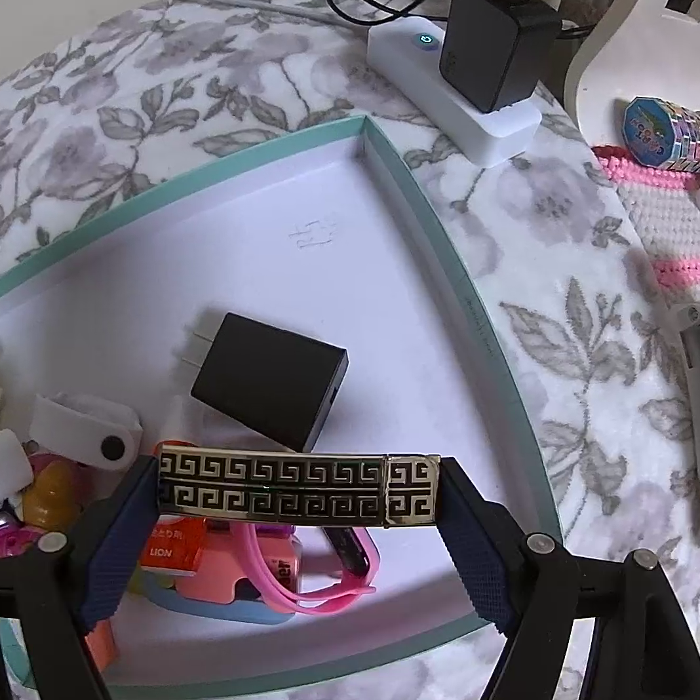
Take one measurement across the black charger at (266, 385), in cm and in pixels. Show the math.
Physical size ~ 4.0 cm
Edge pixels: (248, 427), (290, 331)
Size in the image = sqrt((290 - 248)**2 + (427 - 331)**2) = 105 px
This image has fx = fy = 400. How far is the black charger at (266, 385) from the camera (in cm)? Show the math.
Distance = focal length * physical size / size in the image = 400 * 4.0 / 105 = 15.2 cm
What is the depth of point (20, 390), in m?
0.197
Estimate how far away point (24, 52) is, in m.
0.276
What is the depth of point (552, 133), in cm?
19.3
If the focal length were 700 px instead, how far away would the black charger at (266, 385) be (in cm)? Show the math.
Distance = focal length * physical size / size in the image = 700 * 4.0 / 105 = 26.7 cm
